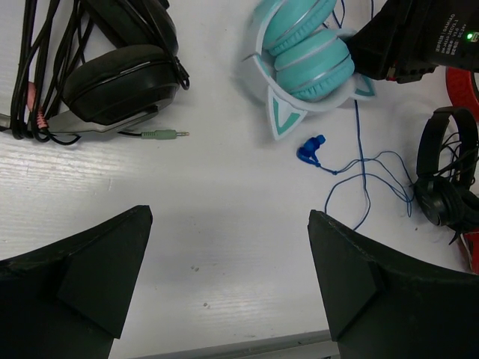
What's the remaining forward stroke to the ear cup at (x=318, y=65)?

Along where the gripper points, the separation between its tips and the ear cup at (x=318, y=65) is 7.0 inches.

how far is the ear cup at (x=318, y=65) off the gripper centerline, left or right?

The TCP must translate sideways to align with the ear cup at (x=318, y=65), by 3.1 inches to the right.

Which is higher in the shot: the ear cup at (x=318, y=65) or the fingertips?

The ear cup at (x=318, y=65) is higher in the shot.

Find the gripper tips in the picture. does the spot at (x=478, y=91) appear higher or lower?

The spot at (x=478, y=91) is higher in the picture.

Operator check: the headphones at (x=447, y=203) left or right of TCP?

With the gripper as reference, the headphones at (x=447, y=203) sits to the right.

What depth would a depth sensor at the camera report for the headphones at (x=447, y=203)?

In camera coordinates, the headphones at (x=447, y=203) has a depth of 14.7 inches.

